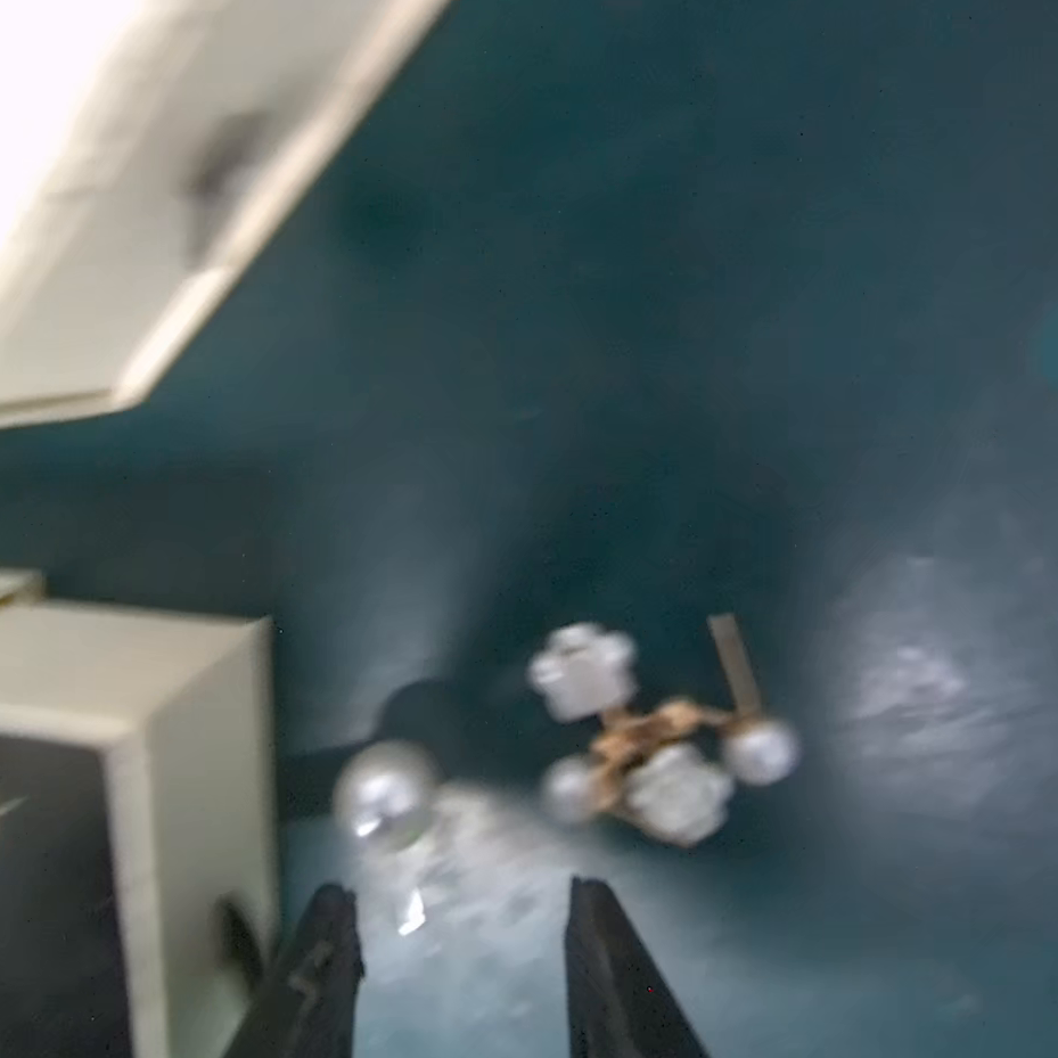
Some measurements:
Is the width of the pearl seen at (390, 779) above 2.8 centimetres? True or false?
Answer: False.
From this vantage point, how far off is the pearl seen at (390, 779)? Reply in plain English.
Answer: 11.2 centimetres or so.
